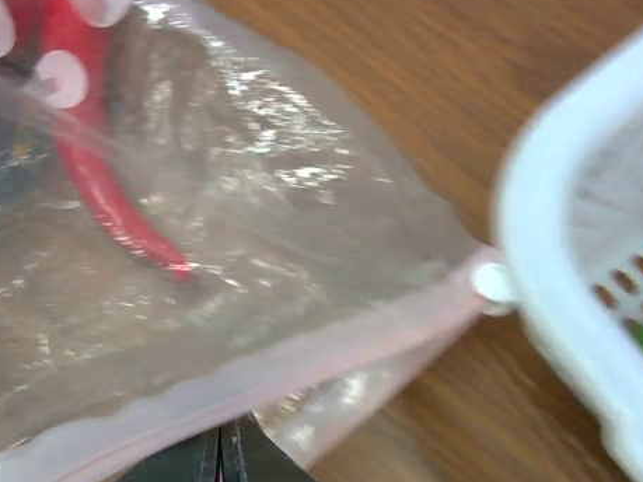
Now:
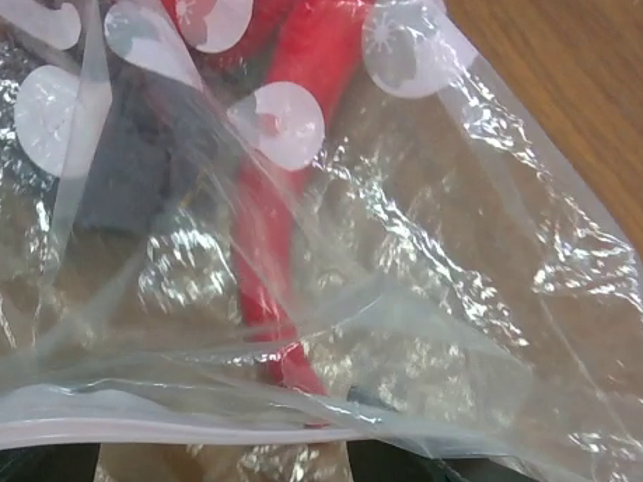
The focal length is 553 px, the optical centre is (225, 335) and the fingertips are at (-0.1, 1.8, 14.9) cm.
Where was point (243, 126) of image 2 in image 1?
[34, 93]
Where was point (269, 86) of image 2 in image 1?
[43, 59]
